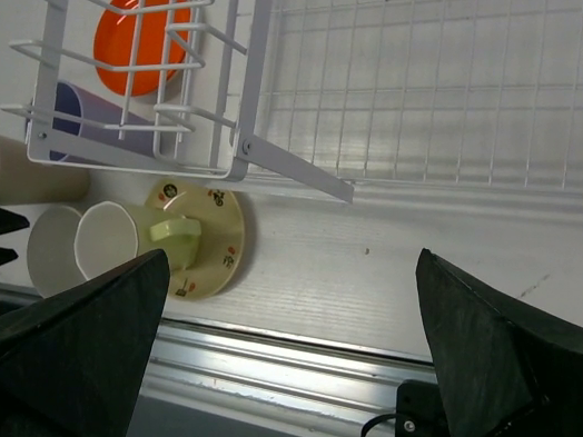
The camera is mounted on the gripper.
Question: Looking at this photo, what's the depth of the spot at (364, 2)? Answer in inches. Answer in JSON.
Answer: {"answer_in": 17.3}

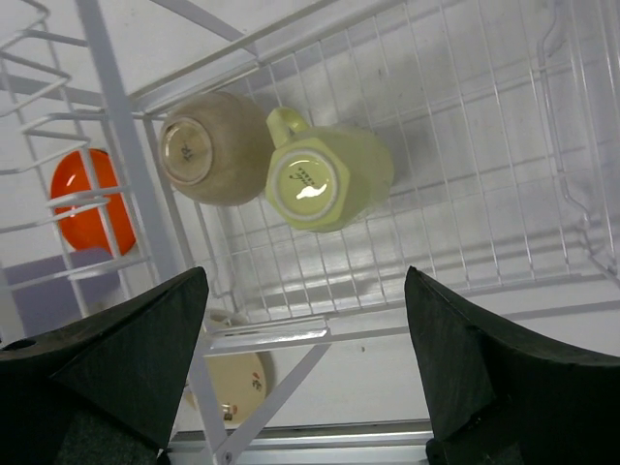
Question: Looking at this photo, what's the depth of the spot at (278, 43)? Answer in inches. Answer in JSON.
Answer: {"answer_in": 15.7}

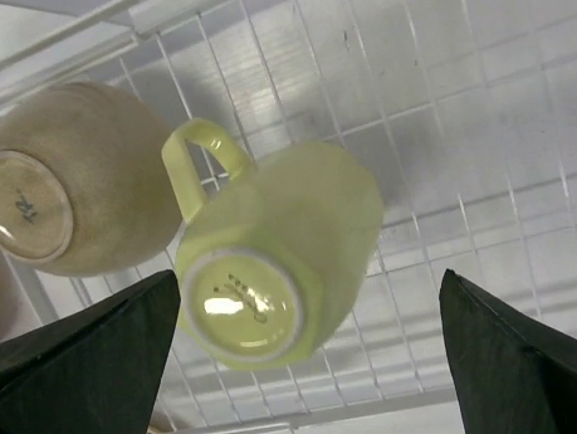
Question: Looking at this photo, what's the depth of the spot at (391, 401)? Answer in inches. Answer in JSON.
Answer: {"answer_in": 12.1}

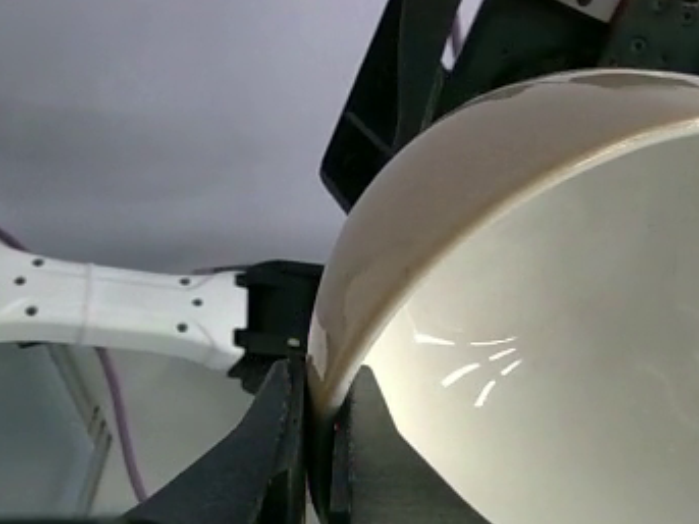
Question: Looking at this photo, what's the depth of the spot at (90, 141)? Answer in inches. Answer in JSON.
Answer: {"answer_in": 31.9}

